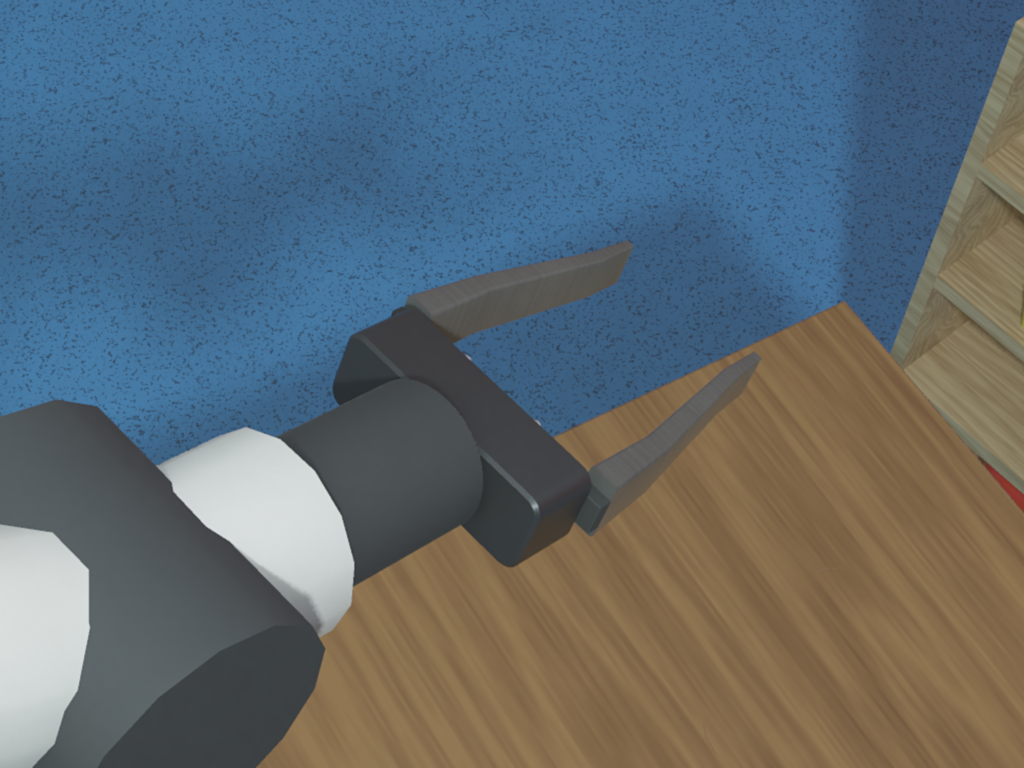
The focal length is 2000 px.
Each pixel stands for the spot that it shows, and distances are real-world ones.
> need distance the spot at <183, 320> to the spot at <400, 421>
147.8 cm
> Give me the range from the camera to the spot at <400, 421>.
62.7 cm
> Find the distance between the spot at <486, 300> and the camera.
71.3 cm
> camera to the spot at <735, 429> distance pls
112.6 cm
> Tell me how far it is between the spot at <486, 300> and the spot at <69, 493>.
21.3 cm
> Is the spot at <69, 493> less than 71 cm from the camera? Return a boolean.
true
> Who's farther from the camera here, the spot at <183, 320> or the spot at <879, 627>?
the spot at <183, 320>
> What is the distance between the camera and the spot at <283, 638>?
54.2 cm
